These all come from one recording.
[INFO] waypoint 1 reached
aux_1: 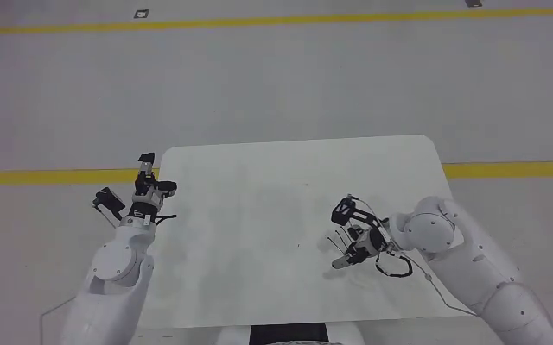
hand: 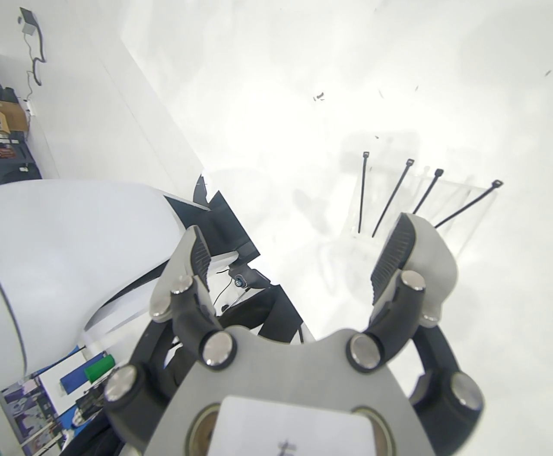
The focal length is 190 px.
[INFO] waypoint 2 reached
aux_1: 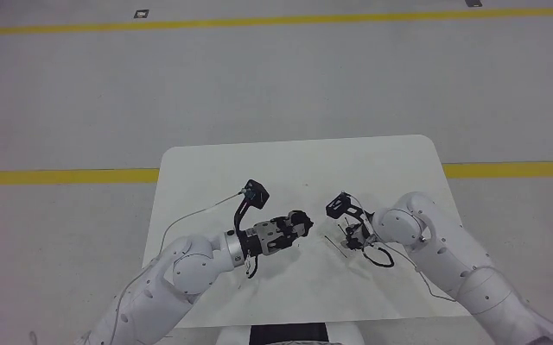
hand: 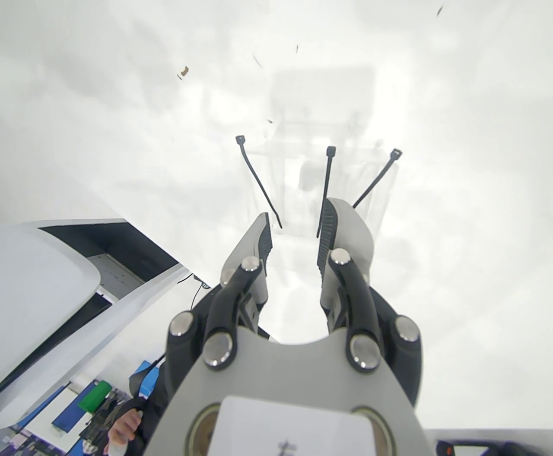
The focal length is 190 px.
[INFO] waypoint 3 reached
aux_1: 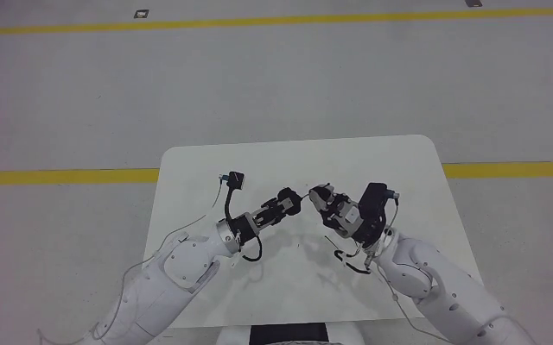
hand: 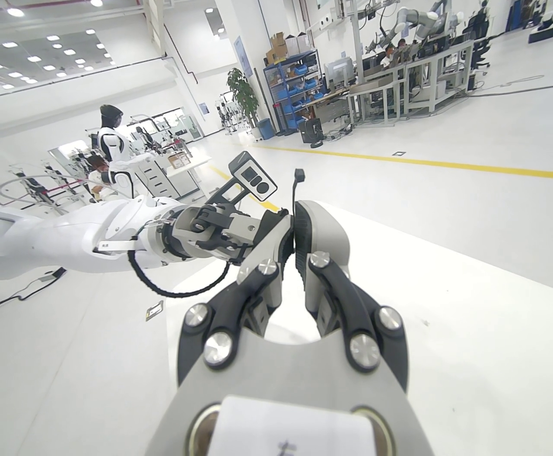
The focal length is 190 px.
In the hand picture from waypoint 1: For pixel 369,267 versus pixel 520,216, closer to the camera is pixel 520,216.
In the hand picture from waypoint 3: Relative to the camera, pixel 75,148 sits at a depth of 470.2 cm.
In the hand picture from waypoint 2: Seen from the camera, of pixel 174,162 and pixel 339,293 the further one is pixel 174,162.
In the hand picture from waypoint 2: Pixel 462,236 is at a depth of 14.8 cm.
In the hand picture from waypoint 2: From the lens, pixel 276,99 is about 14.0 cm away.
